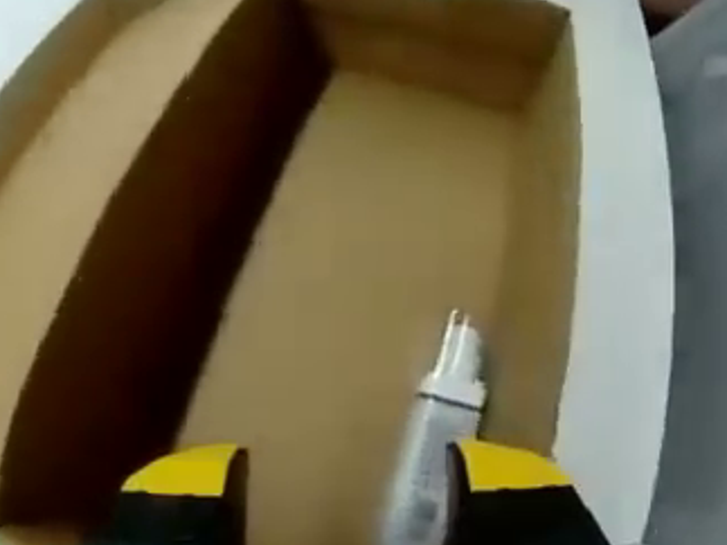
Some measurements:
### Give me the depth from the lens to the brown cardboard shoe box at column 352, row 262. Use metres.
0.232 m

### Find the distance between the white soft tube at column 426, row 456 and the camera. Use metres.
0.174 m

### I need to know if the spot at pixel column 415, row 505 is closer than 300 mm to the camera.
yes

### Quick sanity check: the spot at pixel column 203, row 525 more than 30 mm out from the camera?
yes

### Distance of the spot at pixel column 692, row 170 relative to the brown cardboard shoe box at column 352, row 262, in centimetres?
27.5 cm

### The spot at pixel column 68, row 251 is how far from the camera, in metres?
0.136 m

